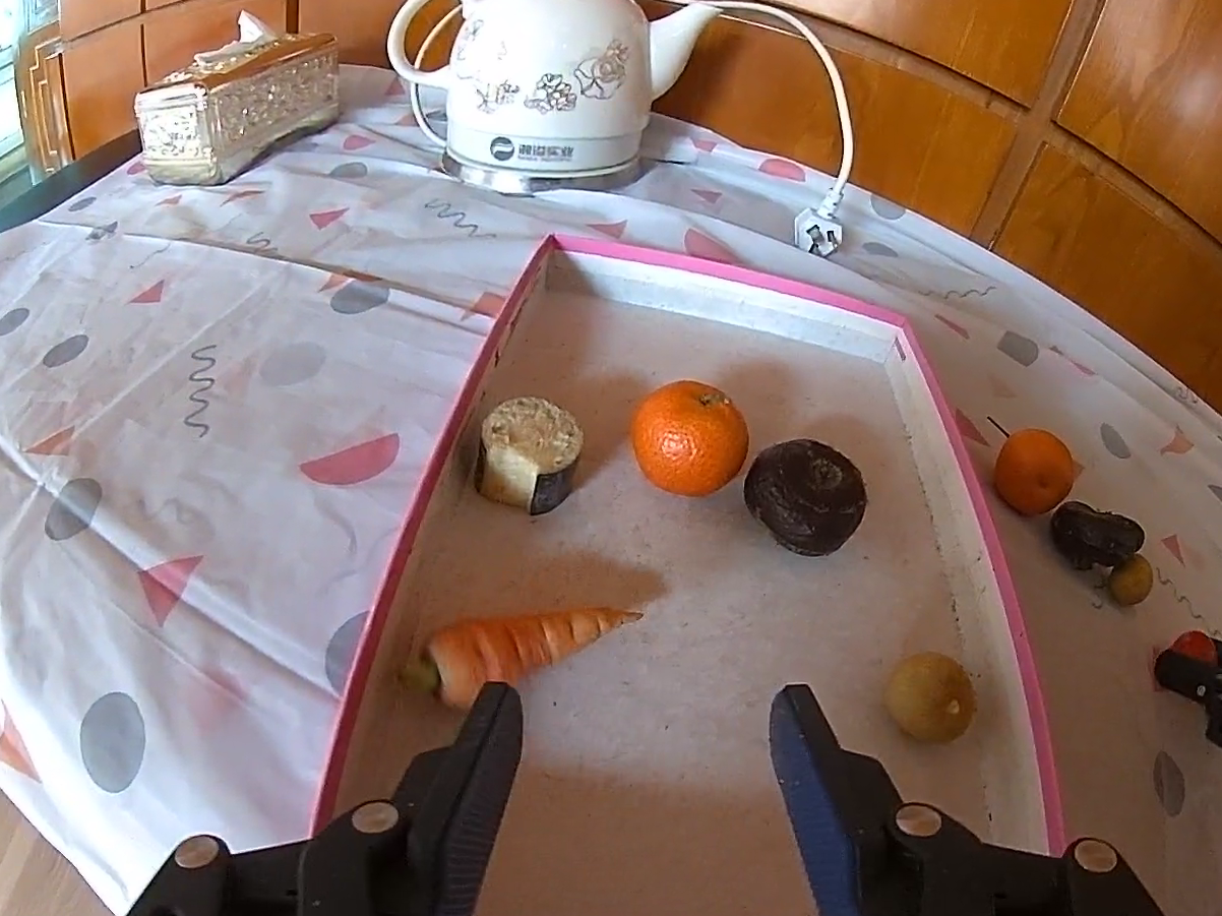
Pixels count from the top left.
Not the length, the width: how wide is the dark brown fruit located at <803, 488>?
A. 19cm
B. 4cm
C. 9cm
B

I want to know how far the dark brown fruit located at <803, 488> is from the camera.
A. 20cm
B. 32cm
A

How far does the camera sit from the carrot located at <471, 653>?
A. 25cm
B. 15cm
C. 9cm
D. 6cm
B

